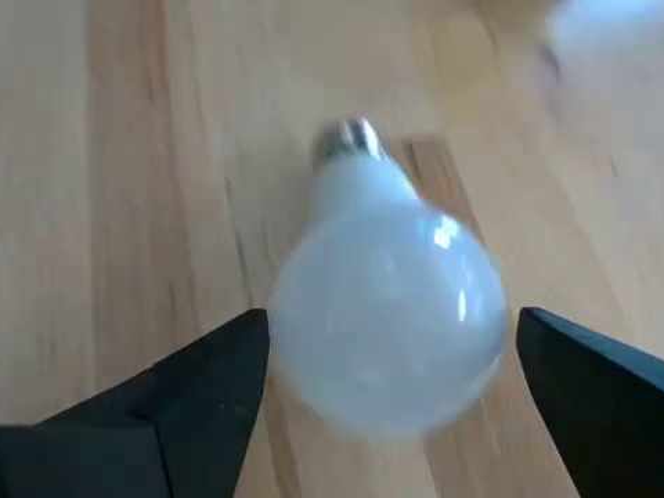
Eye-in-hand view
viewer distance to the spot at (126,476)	0.05 m
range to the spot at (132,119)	0.17 m
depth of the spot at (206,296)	0.14 m
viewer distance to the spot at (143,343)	0.14 m
